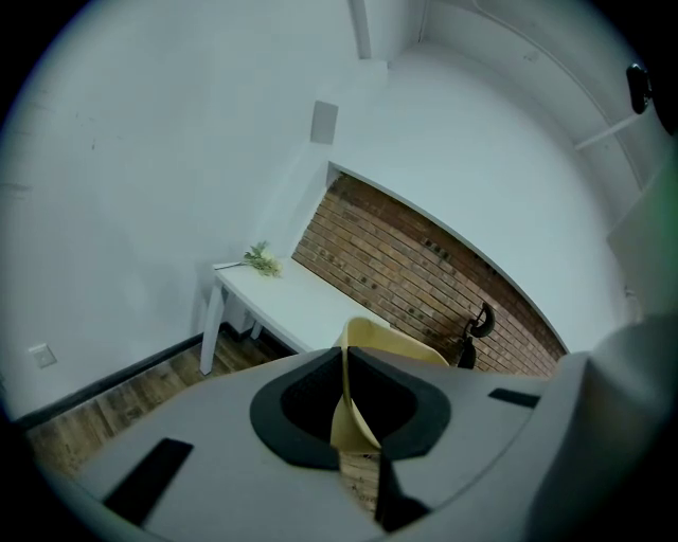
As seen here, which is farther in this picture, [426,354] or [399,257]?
[399,257]

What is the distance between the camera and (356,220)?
3.200 ft

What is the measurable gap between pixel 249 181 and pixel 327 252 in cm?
60.4

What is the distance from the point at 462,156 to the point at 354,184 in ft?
2.204

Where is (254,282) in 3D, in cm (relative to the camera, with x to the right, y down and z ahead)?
(-33.4, 4.6, 58.0)

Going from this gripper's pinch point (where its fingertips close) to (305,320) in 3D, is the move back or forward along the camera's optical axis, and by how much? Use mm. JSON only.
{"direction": "forward", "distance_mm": 448}

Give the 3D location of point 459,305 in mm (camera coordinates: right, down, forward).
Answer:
(774, 229, 892)

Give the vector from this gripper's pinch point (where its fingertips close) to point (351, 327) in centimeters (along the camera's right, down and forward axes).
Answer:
(0.2, -0.1, 3.1)

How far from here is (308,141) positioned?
30.22 inches

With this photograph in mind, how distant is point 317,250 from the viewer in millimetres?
1043

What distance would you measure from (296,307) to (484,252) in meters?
1.000

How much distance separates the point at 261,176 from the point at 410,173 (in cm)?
76.5

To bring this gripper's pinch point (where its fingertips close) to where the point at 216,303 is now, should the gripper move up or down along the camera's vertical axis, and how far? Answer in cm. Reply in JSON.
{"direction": "down", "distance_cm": 8.4}

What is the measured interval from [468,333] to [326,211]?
45.21 inches

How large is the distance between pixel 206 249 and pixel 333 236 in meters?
0.715

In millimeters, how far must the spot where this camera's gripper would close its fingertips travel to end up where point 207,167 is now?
729

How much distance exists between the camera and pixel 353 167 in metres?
0.794

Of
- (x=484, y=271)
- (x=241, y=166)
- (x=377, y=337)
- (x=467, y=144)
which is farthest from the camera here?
(x=484, y=271)

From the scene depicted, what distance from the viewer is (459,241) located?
85.7cm

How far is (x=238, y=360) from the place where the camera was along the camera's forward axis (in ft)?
3.074

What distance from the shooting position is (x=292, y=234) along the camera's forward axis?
3.147 feet

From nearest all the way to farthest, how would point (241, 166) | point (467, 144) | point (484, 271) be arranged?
point (241, 166) → point (467, 144) → point (484, 271)

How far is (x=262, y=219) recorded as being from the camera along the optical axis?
85.0cm

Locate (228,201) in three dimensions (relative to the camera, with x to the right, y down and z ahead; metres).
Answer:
(-0.501, -0.309, 0.599)

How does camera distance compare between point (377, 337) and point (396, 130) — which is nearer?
point (377, 337)

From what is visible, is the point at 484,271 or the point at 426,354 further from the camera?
the point at 484,271

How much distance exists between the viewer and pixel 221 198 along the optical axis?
56.2 centimetres
